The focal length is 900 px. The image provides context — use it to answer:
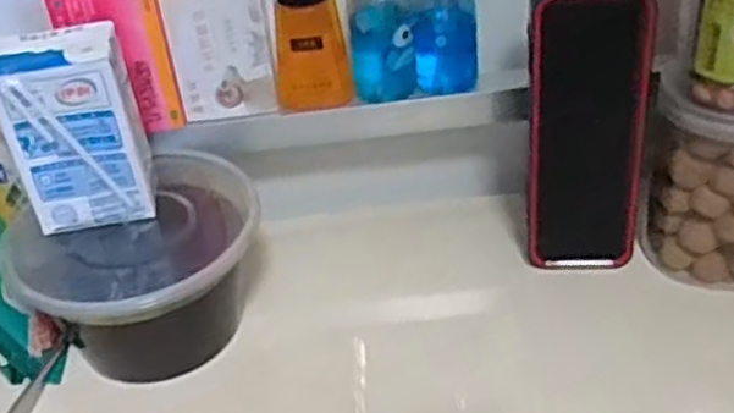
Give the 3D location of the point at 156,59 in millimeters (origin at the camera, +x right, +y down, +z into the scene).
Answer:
(-123, -86, 523)

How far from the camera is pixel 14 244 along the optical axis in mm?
505

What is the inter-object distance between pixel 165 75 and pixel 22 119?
0.10 m

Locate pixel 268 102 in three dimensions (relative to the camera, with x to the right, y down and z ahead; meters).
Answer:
(-0.061, -0.064, 0.552)

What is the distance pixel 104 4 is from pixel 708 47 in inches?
12.69

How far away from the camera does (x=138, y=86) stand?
527 mm

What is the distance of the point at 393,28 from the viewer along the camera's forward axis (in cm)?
52.9

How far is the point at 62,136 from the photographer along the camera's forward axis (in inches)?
18.32

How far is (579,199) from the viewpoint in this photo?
60.3 centimetres

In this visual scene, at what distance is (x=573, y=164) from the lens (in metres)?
0.60

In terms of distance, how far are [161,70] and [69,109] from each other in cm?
8.4

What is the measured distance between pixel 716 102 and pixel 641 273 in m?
0.12

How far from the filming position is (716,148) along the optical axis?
47.6 cm

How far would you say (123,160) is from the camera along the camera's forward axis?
1.591 ft

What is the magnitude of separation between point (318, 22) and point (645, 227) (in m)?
0.23

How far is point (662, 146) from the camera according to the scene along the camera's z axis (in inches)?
20.08

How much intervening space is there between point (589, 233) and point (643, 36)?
17.0 cm

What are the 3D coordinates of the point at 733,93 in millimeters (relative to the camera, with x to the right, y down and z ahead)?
(185, -57, 463)
